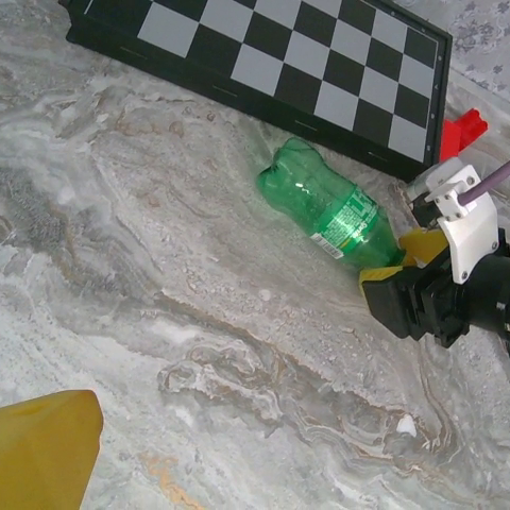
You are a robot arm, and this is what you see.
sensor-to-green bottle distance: 13.8 inches
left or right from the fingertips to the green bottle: right
